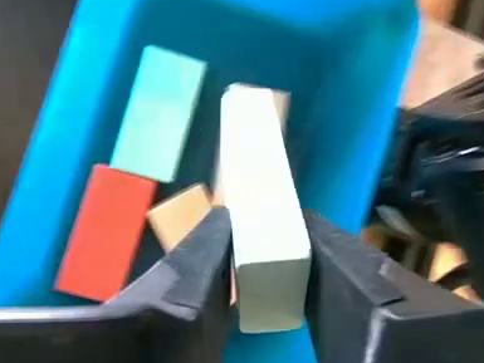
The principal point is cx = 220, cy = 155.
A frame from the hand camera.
**pos of the pale bar relative to cam, x right, y up, z backward, in cm**
(0.8, -1.1, -9.3)

